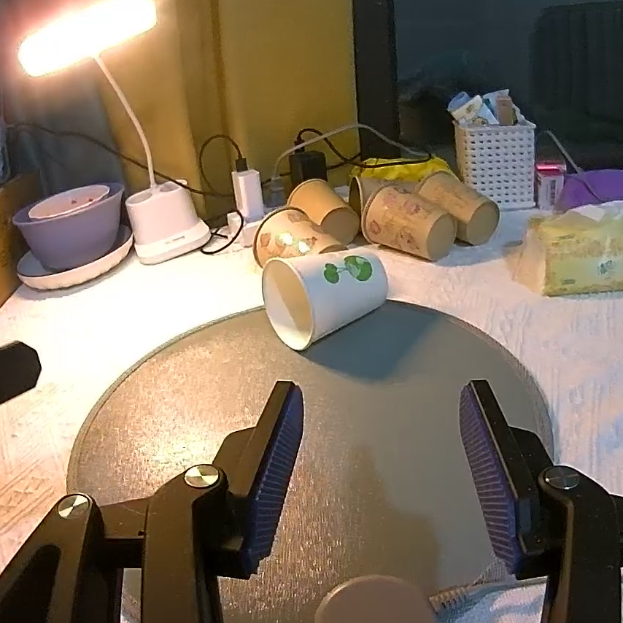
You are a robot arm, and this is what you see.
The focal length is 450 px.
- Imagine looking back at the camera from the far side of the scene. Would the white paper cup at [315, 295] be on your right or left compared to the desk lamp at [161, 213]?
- Left
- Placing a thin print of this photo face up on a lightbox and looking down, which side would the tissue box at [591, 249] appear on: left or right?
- Right
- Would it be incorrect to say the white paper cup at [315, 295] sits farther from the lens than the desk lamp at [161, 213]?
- Yes
